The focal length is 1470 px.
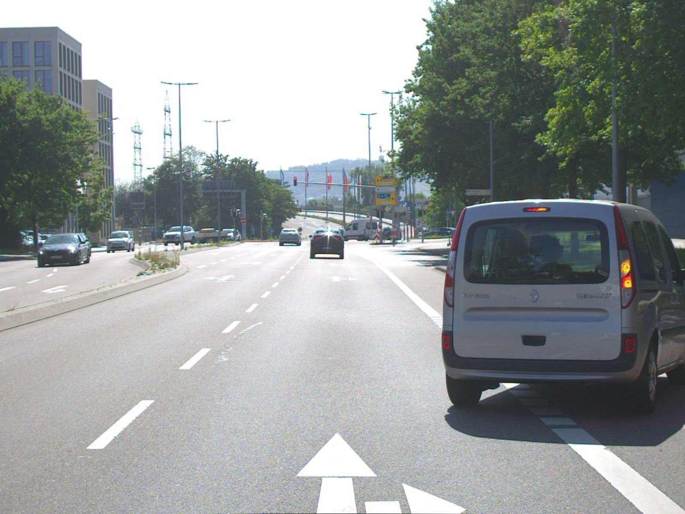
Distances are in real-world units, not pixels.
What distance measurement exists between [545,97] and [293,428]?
141 ft

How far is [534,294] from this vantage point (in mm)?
11815

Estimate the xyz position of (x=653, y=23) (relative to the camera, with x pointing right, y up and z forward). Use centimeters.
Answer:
(668, 500, 3156)

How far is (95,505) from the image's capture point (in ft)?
26.6

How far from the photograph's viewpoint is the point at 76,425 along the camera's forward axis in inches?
449

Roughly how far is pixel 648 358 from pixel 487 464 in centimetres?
256

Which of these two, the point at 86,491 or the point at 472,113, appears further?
the point at 472,113

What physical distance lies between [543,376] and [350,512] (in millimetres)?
4032

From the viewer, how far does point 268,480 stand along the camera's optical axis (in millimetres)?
8999

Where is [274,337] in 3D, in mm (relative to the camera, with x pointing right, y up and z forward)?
(-966, -1133, 20838)

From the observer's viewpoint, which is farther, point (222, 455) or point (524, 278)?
point (524, 278)

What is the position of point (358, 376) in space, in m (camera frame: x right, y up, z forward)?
(0.17, -1.24, 15.39)

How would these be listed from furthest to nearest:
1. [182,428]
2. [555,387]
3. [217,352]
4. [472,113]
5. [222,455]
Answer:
[472,113], [217,352], [555,387], [182,428], [222,455]

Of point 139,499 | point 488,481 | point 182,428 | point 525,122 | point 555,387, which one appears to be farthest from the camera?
point 525,122

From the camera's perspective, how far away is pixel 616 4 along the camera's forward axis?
30416 millimetres

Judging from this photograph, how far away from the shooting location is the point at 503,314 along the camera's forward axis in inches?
468

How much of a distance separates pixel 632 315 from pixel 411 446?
2.33 metres

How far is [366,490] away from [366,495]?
0.16ft

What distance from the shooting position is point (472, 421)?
467 inches

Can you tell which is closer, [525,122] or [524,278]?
[524,278]

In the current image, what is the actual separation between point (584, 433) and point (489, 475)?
7.15ft

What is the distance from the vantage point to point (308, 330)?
2253 cm

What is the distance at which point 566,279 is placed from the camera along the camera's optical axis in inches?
464
